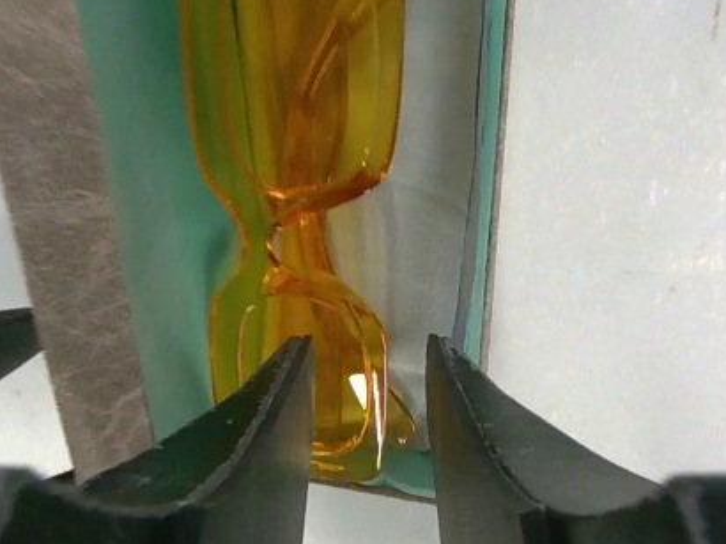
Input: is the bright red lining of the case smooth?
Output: The lining is teal, not red.
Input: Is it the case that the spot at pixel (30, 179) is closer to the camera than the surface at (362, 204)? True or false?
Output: true
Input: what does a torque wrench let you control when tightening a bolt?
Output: The tightening torque applied
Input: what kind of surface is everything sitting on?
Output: It's a plain white surface with a few faint marks.
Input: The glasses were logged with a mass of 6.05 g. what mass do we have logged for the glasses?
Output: The logged mass of the glasses is 6.05 g.
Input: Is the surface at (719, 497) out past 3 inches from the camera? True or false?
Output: false
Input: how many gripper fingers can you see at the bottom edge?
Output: Two gripper fingers are visible there.
